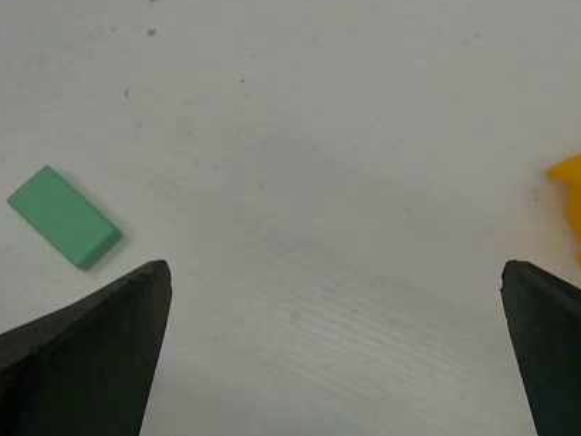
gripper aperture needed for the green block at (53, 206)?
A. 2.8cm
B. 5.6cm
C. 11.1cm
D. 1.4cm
A
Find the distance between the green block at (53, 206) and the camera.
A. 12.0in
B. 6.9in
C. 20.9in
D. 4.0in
A
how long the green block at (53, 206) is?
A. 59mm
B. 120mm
A
